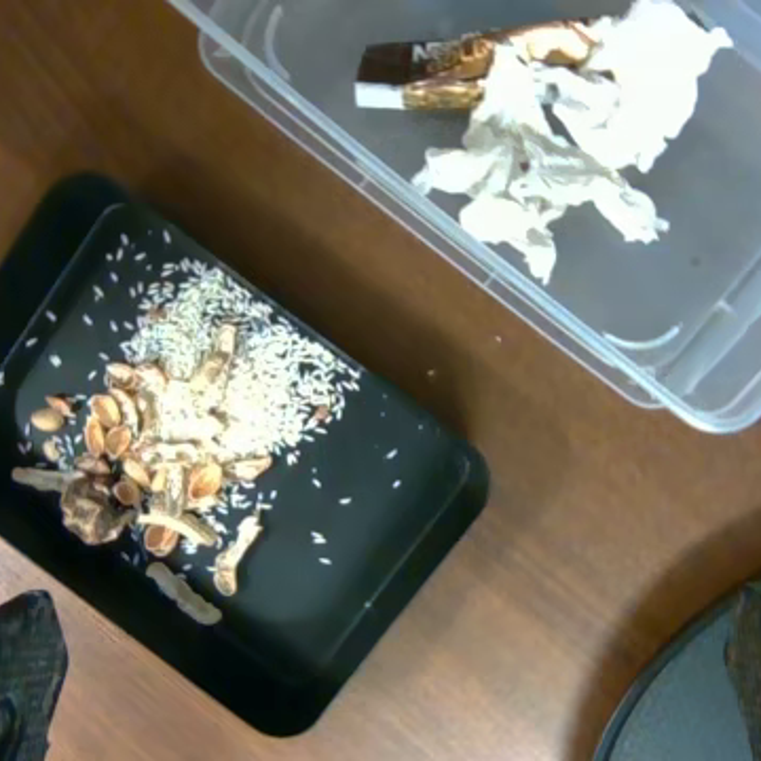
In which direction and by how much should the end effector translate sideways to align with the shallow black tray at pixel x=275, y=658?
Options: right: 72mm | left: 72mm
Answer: left: 72mm
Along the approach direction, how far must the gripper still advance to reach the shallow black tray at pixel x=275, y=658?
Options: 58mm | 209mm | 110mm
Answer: 209mm
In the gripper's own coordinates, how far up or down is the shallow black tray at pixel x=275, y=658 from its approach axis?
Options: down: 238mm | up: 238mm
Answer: down: 238mm
